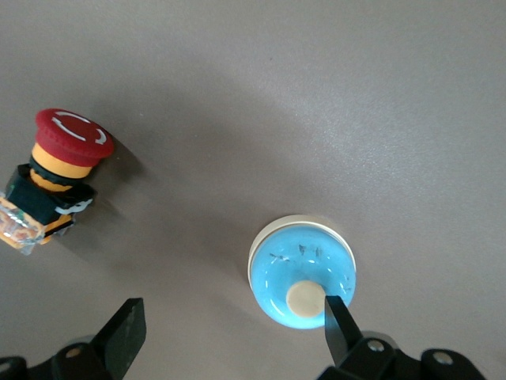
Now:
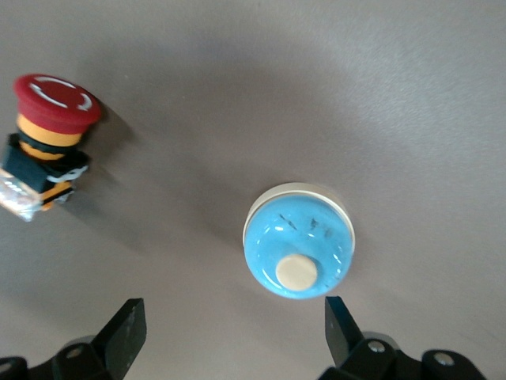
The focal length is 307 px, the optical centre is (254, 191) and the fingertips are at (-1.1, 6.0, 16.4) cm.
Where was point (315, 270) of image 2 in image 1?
[323, 294]
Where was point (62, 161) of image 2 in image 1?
[69, 193]
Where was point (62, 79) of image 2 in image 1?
[79, 115]
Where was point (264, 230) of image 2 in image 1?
[271, 260]
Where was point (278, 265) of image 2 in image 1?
[288, 293]
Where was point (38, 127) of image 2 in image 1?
[53, 158]
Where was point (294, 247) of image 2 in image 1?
[302, 274]
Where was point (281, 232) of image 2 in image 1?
[288, 260]
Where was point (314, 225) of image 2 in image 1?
[318, 252]
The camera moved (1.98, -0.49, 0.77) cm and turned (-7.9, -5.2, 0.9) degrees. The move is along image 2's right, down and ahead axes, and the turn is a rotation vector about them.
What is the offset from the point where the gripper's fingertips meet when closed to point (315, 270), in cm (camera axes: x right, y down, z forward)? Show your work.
Same point in image 1: (323, 294)
Lens distortion: small
Without the rotation = (323, 294) rotated by (7.9, 5.2, -0.9) degrees = (351, 249)
Shift in x = 351 − 315 = 36 px
Pixels from centre = 351 − 254 = 97 px
Depth = (focal length × move right − pixels from centre × move ahead) / shift = (307 × 1.98 − 97 × 0.77) / 36 = (607.86 − 74.69) / 36 = 533.17 / 36 = 14.8 cm
Right of the camera = (x − centre x) × depth / focal length = (315 − 254) × 14.8 / 307 = 2.9 cm
Down from the camera = (y − centre y) × depth / focal length = (270 − 191) × 14.8 / 307 = 3.8 cm
From the fingertips = (right, down, depth) − fingertips = (2.9, 3.8, 14.8) − (-1.1, 6.0, 16.4) = (4.0, -2.2, -1.6) cm
Is that point where the fingertips would close? no
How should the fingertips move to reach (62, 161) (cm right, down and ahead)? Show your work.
Same point in image 1: (69, 193)
Lens distortion: small
Without the rotation = (69, 193) rotated by (7.9, 5.2, -0.9) degrees = (104, 154)
Shift in x = 104 − 62 = 42 px
Pixels from centre = 104 − 254 = -150 px
Depth = (focal length × move right − pixels from centre × move ahead) / shift = (307 × 1.98 − (-150) × 0.77) / 42 = (607.86 − (-115.5)) / 42 = 723.36 / 42 = 17.2 cm
Right of the camera = (x − centre x) × depth / focal length = (62 − 254) × 17.2 / 307 = -10.8 cm
Down from the camera = (y − centre y) × depth / focal length = (161 − 191) × 17.2 / 307 = -1.7 cm
From the fingertips = (right, down, depth) − fingertips = (-10.8, -1.7, 17.2) − (-1.1, 6.0, 16.4) = (-9.7, -7.7, 0.8) cm
Is that point where the fingertips would close? no
